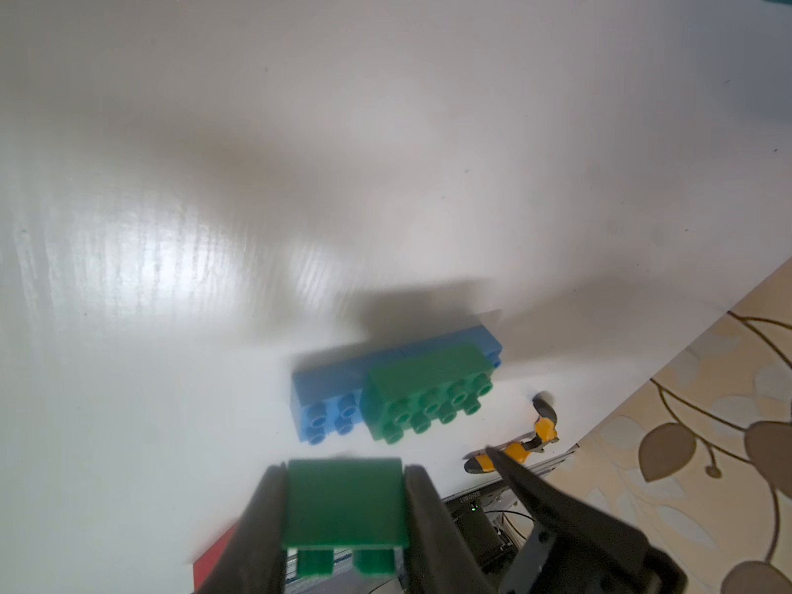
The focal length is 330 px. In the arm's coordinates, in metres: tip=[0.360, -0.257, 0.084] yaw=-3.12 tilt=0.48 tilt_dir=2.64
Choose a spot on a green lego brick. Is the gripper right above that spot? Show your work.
Green lego brick: pixel (345, 507)
Going straight down, the gripper lands at: (347, 483)
Offset right in the image ~ -0.006 m
Offset up in the image ~ 0.013 m, ignoring height (the point only appears below the landing spot because of the viewpoint)
Image right, in the arm's axes = (cos(yaw), sin(yaw)) = (cos(-3.12), sin(-3.12)) = (-1.000, -0.022)
Image up, in the arm's axes = (-sin(yaw), cos(yaw)) = (0.022, -1.000)
Move = offset right * image right + offset up * image up = -0.006 * (-1.000, -0.022) + 0.013 * (0.022, -1.000) = (0.006, -0.013) m
Target = tip + move = (0.360, -0.257) + (0.006, -0.013) = (0.366, -0.270) m
Length of the move = sqrt(0.006**2 + (-0.013)**2) = 0.014 m
Lined up (within 0.02 m)? 0.014 < 0.02, so yes
